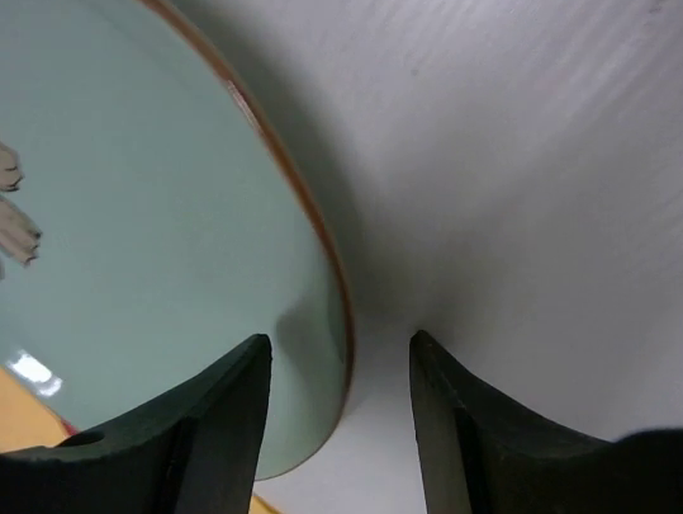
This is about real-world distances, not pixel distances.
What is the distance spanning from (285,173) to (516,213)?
0.194ft

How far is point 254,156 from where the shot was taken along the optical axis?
13.3 centimetres

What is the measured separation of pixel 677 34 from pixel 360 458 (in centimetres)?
16.5

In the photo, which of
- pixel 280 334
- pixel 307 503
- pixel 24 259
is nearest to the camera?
pixel 280 334

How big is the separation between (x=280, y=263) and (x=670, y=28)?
10.7cm

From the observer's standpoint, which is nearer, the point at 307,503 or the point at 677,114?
the point at 677,114

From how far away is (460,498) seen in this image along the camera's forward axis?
74mm

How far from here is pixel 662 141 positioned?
10.0cm

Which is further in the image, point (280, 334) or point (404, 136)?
point (280, 334)

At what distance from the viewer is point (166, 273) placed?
0.169m

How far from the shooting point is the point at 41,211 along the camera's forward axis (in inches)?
6.98

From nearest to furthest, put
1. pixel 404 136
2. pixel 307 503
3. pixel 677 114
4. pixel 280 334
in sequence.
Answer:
pixel 677 114
pixel 404 136
pixel 280 334
pixel 307 503

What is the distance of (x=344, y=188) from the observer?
0.444 feet

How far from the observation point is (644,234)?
11.0 centimetres

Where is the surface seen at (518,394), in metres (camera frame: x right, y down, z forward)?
(0.053, 0.041, 0.146)

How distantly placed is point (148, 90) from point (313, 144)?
4.6 centimetres

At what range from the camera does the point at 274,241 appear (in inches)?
5.73

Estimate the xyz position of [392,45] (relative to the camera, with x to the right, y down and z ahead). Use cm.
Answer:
(1.1, -4.7, 11.3)

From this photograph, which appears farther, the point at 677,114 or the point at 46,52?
the point at 46,52

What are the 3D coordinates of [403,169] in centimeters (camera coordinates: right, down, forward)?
(1.6, -2.2, 12.6)

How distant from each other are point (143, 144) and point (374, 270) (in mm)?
75

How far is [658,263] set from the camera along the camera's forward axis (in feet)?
0.367
